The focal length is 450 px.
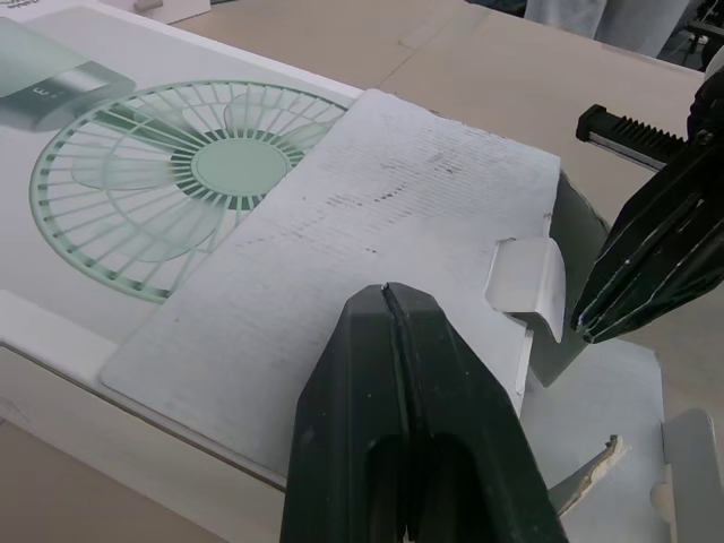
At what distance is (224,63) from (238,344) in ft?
0.457

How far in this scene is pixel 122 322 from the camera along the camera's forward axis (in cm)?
9.4

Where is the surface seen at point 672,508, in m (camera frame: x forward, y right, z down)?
(0.164, 0.117, 0.089)

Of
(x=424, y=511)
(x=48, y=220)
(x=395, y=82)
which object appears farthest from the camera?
(x=395, y=82)

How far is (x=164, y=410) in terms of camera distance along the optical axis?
0.081 meters

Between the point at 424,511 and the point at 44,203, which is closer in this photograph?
the point at 424,511

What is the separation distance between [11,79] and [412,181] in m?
0.142

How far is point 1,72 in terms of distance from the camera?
0.153 m

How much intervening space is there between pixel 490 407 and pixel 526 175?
11.6 cm

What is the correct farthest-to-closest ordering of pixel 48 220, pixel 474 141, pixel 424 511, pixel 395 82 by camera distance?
1. pixel 395 82
2. pixel 474 141
3. pixel 48 220
4. pixel 424 511

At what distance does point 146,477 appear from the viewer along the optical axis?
120 mm

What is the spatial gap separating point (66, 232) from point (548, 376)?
0.570ft

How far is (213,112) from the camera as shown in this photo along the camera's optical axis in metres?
0.155

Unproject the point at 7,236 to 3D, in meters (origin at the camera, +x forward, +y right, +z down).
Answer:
(0.105, -0.085, -0.009)

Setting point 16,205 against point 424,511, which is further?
point 16,205

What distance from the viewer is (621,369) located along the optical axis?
206 millimetres

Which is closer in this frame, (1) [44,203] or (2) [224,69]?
(1) [44,203]

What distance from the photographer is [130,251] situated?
4.21 inches

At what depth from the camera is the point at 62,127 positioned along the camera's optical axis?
0.136 metres

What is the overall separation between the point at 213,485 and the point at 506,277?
0.088 meters

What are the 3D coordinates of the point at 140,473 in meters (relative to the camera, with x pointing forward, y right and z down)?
(0.118, -0.060, 0.054)

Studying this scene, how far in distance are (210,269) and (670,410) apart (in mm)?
205

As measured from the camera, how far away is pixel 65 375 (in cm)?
8.6
